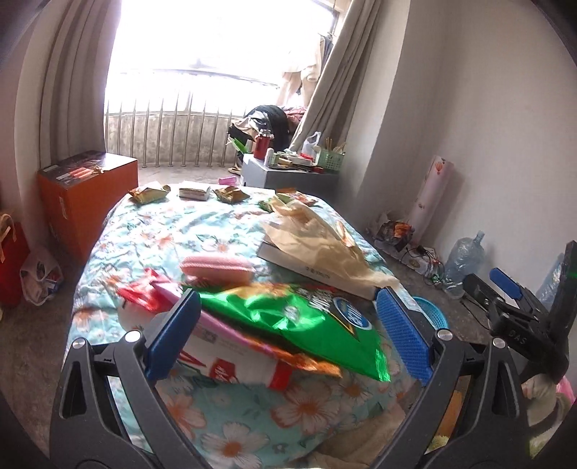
Q1. I want to know how far the surface at (250, 192) is from the camera. Give it in cm.
A1. 62.8cm

Q2. Compute the depth of the surface at (294, 149) in camera coordinates. Give it in cm.
A2. 154.1cm

Q3. Given the surface at (246, 263) and the surface at (450, 96), return the one farther from the camera.
A3. the surface at (450, 96)

Q4. Which has the lower depth value, the surface at (255, 249) or the surface at (221, 367)?
A4. the surface at (221, 367)

